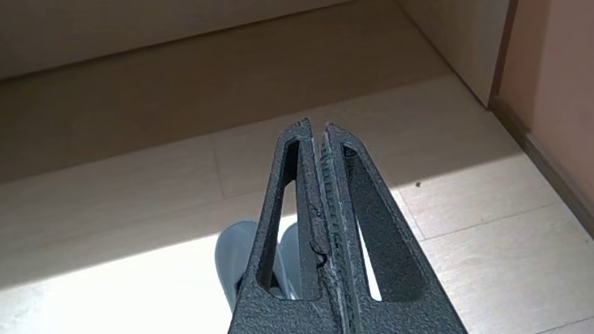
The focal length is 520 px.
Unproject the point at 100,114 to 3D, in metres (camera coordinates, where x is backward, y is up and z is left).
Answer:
(-1.188, 0.121, 0.451)

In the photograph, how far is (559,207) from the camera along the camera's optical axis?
89.9 cm

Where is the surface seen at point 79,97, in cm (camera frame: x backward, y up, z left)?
(-123.9, 16.7, 52.0)

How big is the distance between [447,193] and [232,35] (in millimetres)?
718

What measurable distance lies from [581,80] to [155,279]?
74.0cm

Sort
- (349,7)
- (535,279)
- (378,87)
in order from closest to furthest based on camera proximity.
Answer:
(535,279), (378,87), (349,7)

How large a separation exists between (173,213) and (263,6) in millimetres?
652

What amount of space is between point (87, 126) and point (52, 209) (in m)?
0.24

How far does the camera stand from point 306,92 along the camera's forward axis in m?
1.17

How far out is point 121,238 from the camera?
0.94 meters

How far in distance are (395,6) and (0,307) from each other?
3.692 feet

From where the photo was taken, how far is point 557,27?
0.82 m

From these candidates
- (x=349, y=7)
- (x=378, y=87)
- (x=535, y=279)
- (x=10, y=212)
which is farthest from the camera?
(x=349, y=7)

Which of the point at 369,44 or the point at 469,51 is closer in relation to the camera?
the point at 469,51

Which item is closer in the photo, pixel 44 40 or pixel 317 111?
pixel 317 111

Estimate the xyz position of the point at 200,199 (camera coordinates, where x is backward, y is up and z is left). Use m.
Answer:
(-0.991, -0.059, 0.182)

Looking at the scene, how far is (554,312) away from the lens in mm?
773

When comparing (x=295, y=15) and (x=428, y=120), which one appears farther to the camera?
(x=295, y=15)

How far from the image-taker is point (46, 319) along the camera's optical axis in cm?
84.1

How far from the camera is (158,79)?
126.0 centimetres

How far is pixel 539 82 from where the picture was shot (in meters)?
0.90

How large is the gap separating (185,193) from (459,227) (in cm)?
50.0

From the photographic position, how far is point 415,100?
44.12 inches
